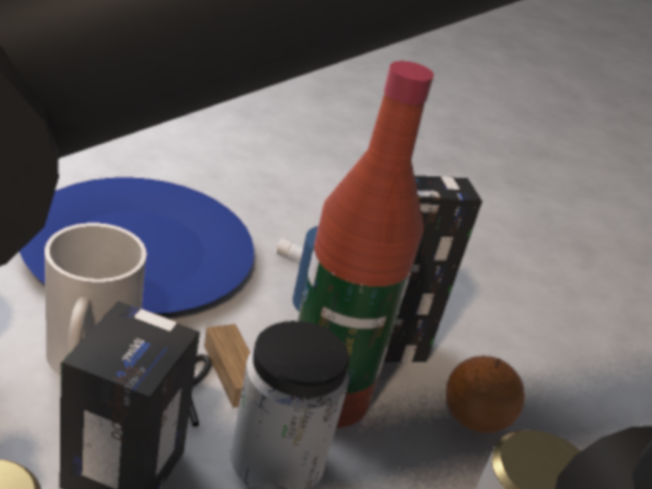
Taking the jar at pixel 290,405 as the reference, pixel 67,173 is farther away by thirty-seven centimetres.
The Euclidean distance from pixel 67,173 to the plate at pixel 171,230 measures fifteen centimetres.
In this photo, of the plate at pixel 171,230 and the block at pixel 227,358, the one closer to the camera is the block.
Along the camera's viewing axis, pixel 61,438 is fifty-nine centimetres out.
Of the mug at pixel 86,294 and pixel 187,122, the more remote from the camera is pixel 187,122.
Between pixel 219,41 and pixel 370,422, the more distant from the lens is pixel 370,422.
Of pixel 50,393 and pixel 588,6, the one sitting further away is pixel 588,6.
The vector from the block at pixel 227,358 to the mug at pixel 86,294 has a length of fourteen centimetres.
